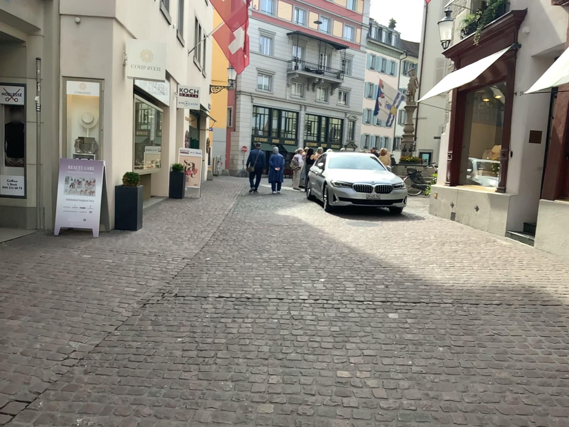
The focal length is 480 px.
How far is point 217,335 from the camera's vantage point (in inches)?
138

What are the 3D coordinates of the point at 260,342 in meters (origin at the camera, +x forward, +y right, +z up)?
(3.39, -0.14, -0.91)

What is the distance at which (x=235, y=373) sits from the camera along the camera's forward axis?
115 inches

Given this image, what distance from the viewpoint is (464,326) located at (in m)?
3.68

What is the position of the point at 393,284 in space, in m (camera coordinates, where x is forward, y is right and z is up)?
(4.85, 1.15, -0.72)

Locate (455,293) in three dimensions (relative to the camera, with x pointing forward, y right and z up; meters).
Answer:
(4.56, 1.68, -0.76)

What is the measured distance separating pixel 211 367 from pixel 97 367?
714 millimetres

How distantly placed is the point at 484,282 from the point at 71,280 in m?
4.25

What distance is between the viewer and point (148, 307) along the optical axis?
13.6 feet

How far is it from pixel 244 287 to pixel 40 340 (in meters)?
1.94

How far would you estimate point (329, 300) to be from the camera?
434cm

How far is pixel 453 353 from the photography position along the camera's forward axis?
3.20 metres

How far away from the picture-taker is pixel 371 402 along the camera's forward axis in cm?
260

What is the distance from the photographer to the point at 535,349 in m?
3.30

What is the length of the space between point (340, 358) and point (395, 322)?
2.71 ft

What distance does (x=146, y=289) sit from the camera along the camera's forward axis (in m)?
4.63

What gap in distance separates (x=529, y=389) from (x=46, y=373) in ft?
9.39
